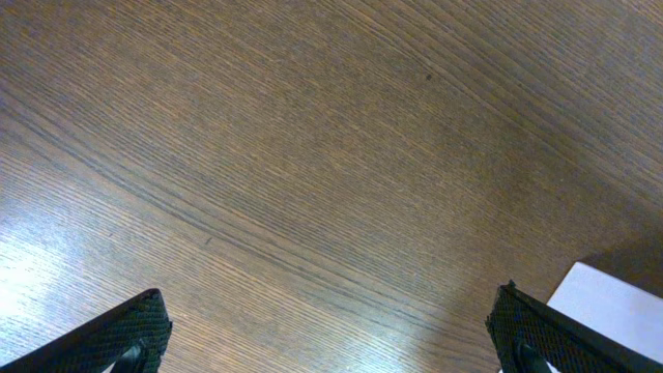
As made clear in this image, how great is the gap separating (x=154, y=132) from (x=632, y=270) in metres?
0.35

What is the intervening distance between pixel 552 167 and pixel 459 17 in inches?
4.76

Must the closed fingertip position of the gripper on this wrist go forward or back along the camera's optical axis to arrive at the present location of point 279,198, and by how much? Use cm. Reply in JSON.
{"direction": "forward", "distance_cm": 12.5}

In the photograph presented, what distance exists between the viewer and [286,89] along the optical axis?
0.21m

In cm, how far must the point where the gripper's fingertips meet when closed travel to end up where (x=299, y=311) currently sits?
14.9

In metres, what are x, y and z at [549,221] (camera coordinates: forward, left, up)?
(0.238, -0.155, -0.024)

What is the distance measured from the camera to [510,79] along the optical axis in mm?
221

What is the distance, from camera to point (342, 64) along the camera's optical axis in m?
0.21

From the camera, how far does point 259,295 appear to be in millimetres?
229

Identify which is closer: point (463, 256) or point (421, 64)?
point (421, 64)

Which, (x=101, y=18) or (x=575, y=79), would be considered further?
(x=575, y=79)

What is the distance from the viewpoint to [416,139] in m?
0.22

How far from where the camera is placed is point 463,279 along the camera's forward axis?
0.24 m

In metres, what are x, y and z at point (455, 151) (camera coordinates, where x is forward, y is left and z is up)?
(0.225, -0.082, 0.024)

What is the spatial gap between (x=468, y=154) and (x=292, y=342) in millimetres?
178

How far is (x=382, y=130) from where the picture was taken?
0.719ft

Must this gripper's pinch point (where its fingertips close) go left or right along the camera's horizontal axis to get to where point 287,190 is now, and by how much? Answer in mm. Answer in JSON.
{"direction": "left", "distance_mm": 28}

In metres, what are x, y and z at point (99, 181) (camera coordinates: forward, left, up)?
(0.210, 0.146, 0.003)

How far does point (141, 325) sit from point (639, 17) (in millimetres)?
324

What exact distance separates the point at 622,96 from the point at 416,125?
0.480ft

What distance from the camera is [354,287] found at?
234mm

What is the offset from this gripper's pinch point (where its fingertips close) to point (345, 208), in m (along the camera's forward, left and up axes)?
(0.130, -0.010, 0.019)

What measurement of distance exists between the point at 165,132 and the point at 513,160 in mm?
230

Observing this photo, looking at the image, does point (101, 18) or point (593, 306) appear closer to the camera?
point (101, 18)

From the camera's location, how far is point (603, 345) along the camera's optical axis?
6.2cm
